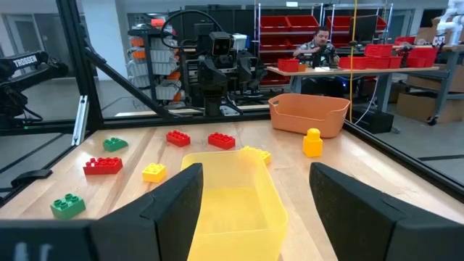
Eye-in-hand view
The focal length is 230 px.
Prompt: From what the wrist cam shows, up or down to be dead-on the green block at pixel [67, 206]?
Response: down

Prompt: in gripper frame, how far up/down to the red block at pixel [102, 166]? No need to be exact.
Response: down 165 mm

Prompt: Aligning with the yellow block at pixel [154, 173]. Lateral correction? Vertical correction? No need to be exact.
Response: left 153 mm, down 162 mm

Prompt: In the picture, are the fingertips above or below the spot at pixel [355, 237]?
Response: above

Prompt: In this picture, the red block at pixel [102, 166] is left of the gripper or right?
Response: left

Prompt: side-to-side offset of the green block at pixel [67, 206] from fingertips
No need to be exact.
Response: left 252 mm

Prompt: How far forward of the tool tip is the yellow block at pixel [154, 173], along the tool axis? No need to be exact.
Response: approximately 270 mm

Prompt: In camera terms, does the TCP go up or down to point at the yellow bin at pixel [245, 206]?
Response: down

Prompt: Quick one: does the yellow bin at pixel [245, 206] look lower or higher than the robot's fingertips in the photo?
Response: lower

